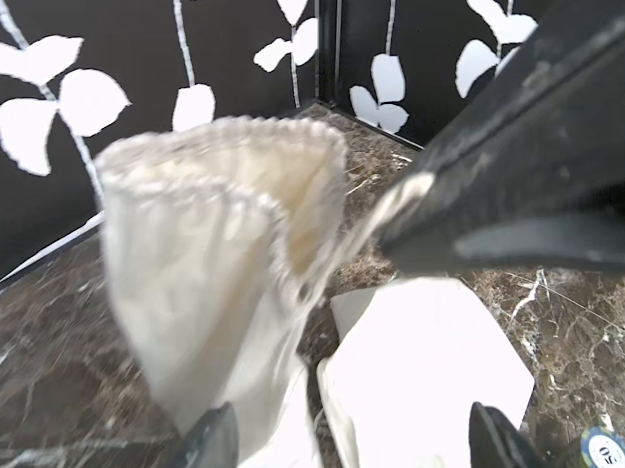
[INFO] the soil bag @ x=211, y=250 offset from the gripper tips along pointing direction (centimetres): 8.5
[INFO] the soil bag @ x=211, y=250 left-right offset from the gripper axis (centimetres): left by 6.2
